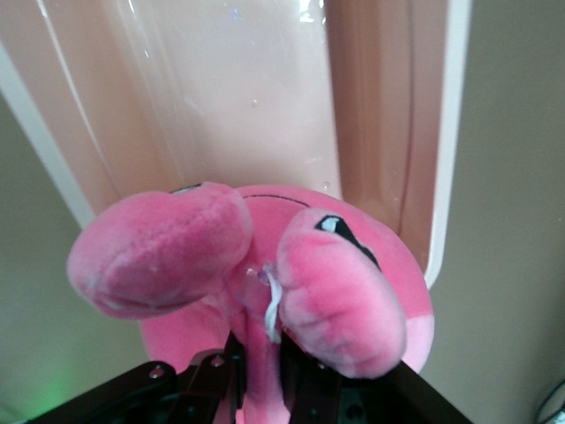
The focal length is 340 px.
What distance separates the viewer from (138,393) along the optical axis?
0.101 metres

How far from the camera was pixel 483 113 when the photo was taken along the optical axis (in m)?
0.350

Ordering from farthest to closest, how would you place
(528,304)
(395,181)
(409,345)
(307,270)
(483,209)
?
(528,304) → (483,209) → (395,181) → (409,345) → (307,270)

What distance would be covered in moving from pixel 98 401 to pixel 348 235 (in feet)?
0.302

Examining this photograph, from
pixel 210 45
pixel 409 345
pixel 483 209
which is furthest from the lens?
pixel 483 209

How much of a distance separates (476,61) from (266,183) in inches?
9.18

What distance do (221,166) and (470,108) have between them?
26.0 cm

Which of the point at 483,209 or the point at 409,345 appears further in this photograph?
the point at 483,209

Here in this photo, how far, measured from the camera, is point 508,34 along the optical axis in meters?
0.311

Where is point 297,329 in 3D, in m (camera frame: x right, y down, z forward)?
(0.004, 0.037, 0.111)

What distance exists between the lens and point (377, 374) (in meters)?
0.101

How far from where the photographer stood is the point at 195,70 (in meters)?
0.291

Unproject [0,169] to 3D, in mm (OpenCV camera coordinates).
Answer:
(-264, -41, 315)

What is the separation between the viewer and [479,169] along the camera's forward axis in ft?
1.269

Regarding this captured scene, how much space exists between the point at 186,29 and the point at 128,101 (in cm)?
7.6

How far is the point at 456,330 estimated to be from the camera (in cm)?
54.8

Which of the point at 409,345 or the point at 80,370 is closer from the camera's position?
the point at 409,345

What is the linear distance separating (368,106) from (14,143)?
32.6cm

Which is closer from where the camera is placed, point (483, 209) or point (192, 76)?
point (192, 76)

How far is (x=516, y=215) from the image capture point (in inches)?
17.01

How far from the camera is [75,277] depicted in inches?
4.17

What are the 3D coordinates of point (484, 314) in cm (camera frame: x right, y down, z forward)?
(31.5, 15.9, 53.5)

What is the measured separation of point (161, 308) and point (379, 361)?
0.236 ft
